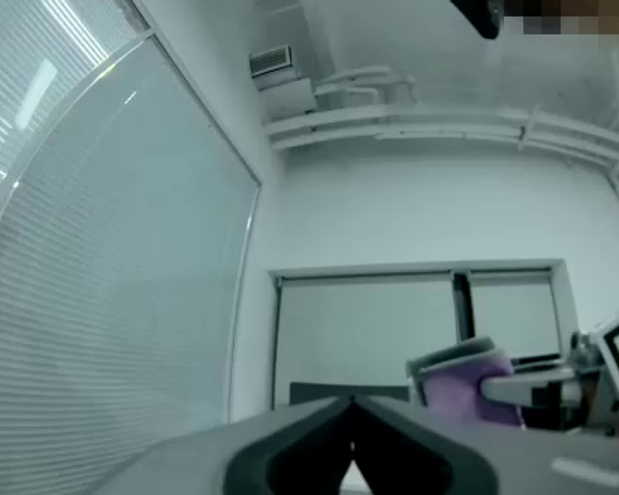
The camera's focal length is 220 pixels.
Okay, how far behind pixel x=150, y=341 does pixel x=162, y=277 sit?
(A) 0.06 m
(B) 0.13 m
(B)
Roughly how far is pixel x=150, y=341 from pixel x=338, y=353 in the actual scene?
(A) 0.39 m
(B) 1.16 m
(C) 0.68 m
(B)
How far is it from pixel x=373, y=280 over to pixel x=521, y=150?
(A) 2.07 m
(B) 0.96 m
(A)
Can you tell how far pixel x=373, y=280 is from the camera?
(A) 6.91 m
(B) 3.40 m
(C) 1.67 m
(C)
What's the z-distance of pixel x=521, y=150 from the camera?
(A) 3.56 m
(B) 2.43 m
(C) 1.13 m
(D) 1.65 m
(D)
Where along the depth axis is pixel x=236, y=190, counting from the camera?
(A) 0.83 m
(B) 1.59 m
(B)
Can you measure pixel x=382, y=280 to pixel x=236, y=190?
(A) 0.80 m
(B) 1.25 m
(B)
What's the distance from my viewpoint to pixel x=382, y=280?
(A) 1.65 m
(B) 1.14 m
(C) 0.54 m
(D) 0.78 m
(A)
